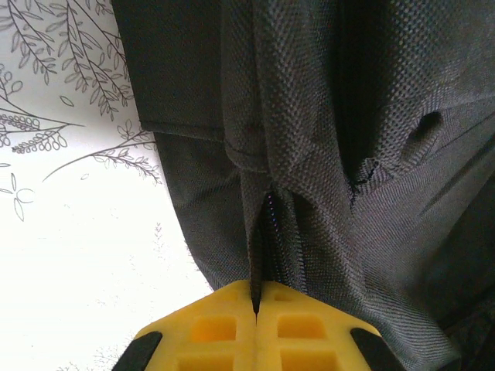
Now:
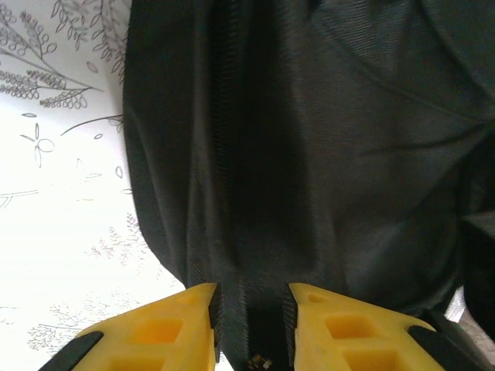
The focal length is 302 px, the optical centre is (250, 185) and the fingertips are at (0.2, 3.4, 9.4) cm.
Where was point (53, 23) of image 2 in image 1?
[15, 58]
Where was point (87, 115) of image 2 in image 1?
[68, 155]
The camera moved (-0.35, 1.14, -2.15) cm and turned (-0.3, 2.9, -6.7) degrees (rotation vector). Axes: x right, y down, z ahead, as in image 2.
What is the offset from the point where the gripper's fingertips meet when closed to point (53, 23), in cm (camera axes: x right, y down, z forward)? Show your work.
In image 1: (15, 58)
Lens distortion: small
Corrected for the turn = (15, 58) rotated by (0.3, -2.9, 6.7) degrees = (6, 22)
Parallax in x = 6 - 53 = -47 px
Pixels from centre = 6 - 250 = -244 px
Depth = (focal length * move right - pixels from centre * move ahead) / parallax = (302 * (-0.35) - (-244) * (-2.15)) / (-47) = (-105.7 - 524.6) / (-47) = -630.3 / (-47) = 13.4 cm
Right of the camera = (x - centre x) * depth / focal length = (53 - 250) * 13.4 / 302 = -8.7 cm
Down from the camera = (y - centre y) * depth / focal length = (23 - 185) * 13.4 / 302 = -7.2 cm
Offset = (right, down, depth) - fingertips = (-8.7, -7.2, 13.4) - (0.2, 3.4, 9.4) = (-8.9, -10.6, 4.0) cm
Between the fingers? no
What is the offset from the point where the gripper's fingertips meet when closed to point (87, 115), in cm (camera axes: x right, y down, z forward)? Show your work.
In image 1: (68, 155)
Lens distortion: small
Corrected for the turn = (68, 155) rotated by (0.3, -2.9, 6.7) degrees = (51, 130)
Parallax in x = 51 - 87 = -36 px
Pixels from centre = 51 - 250 = -199 px
Depth = (focal length * move right - pixels from centre * move ahead) / parallax = (302 * (-0.35) - (-199) * (-2.15)) / (-36) = (-105.7 - 427.85) / (-36) = -533.55 / (-36) = 14.8 cm
Right of the camera = (x - centre x) * depth / focal length = (87 - 250) * 14.8 / 302 = -8.0 cm
Down from the camera = (y - centre y) * depth / focal length = (115 - 185) * 14.8 / 302 = -3.4 cm
Offset = (right, down, depth) - fingertips = (-8.0, -3.4, 14.8) - (0.2, 3.4, 9.4) = (-8.2, -6.8, 5.4) cm
Between the fingers? no
